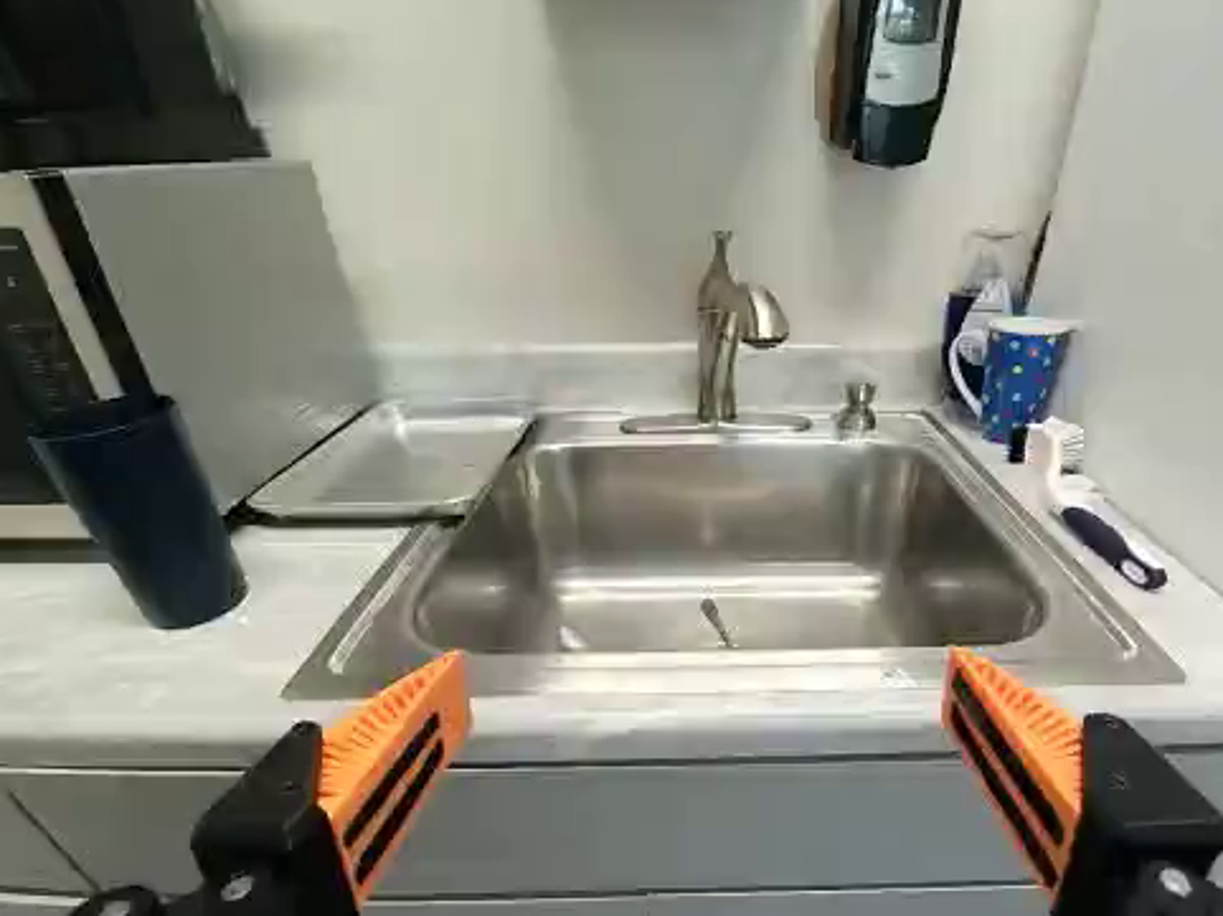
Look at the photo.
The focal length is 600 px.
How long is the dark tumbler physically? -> 17.3 cm
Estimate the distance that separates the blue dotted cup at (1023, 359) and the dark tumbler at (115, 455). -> 80.9 cm
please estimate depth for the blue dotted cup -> 67.1 cm
